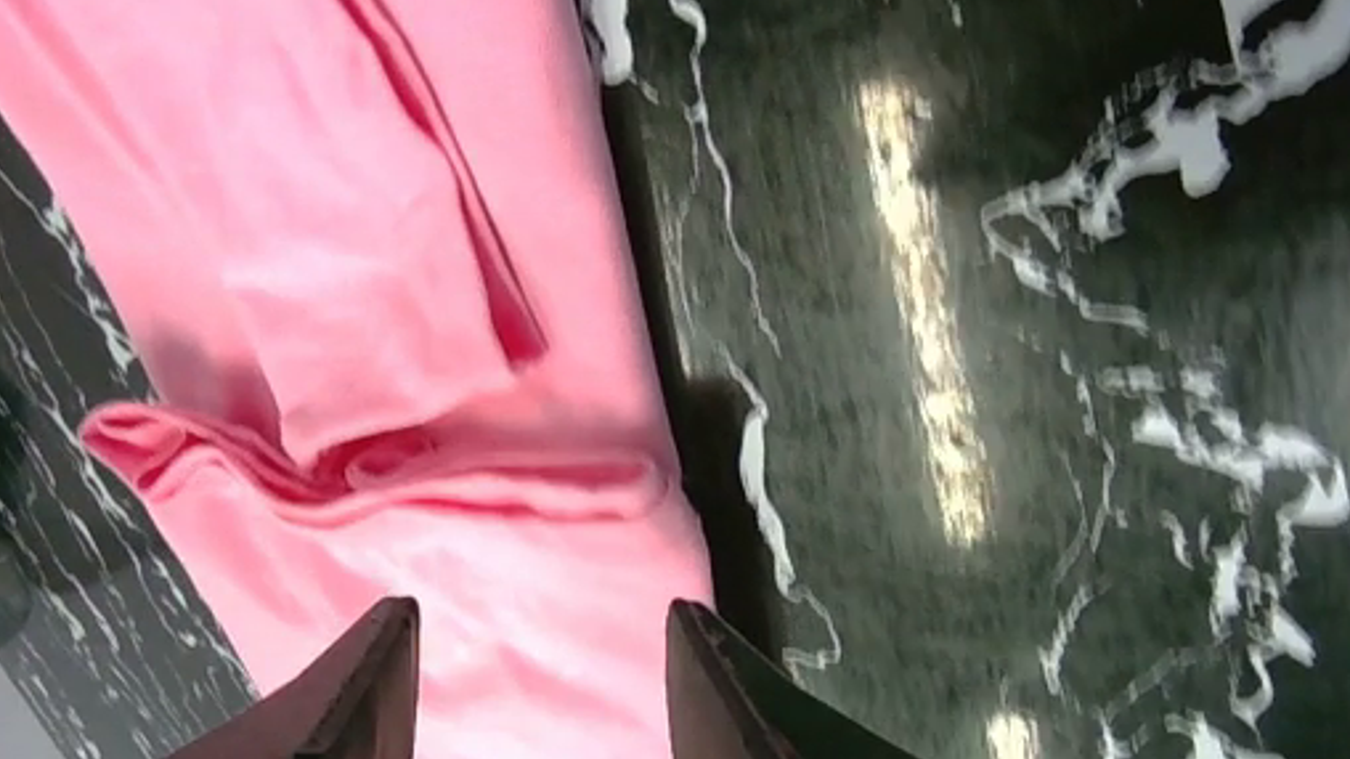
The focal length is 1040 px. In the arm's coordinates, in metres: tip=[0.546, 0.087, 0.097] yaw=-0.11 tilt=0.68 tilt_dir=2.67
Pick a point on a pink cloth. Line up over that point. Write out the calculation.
Pink cloth: pixel (285, 62)
Going straight down, the gripper lands at: (806, 366)
Error right in the picture ≈ -0.122 m
Error up in the picture ≈ 0.042 m
Picture right, in the arm's axes = (cos(yaw), sin(yaw)) = (cos(-0.11), sin(-0.11)) = (0.994, -0.110)
Picture up, in the arm's axes = (-sin(yaw), cos(yaw)) = (0.110, 0.994)
Move = error right × picture right + error up × picture up = -0.122 × (0.994, -0.110) + 0.042 × (0.110, 0.994) = (-0.117, 0.055) m
Goal = tip + move = (0.546, 0.087) + (-0.117, 0.055) = (0.429, 0.142) m
Length of the move = √((-0.117)² + 0.055²) = 0.129 m
Lined up to begin with (within 0.02 m)? 0.129 ≥ 0.02, so no
